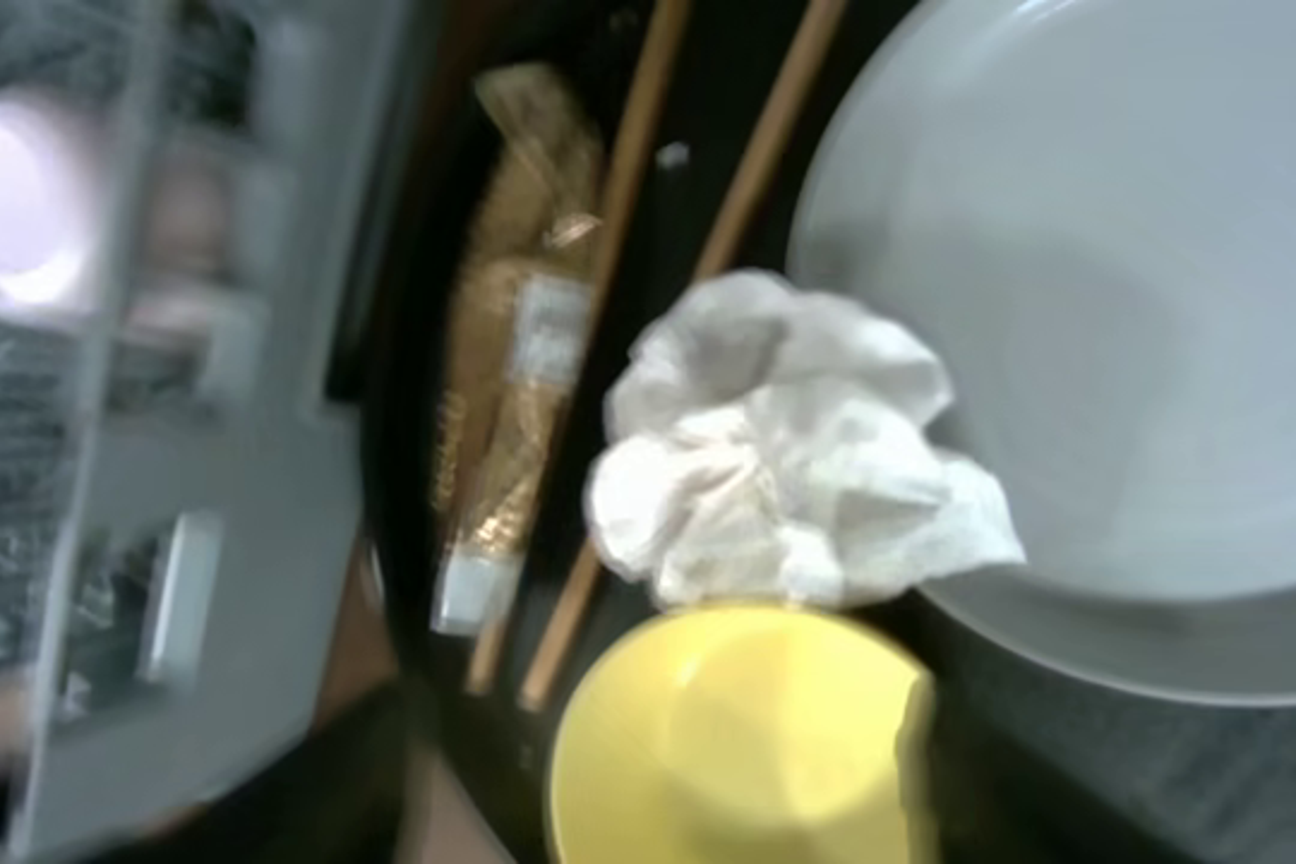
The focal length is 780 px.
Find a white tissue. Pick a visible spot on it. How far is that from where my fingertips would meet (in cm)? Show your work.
Where the fingertips would meet: pixel (658, 716), depth ≈ 9.5 cm
White tissue: pixel (776, 490), depth ≈ 17.9 cm
Ahead = object depth - fingertip depth = 17.9 - 9.5 = 8.4 cm
Right of the fingertips ≈ 2.7 cm
Down from the fingertips ≈ -2.1 cm
Distance = √(ahead² + right² + down²) = √(8.4² + 2.7² + (-2.1)²) = 9.1 cm
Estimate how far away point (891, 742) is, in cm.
21.8
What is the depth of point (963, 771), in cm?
8.6
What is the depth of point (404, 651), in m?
0.268
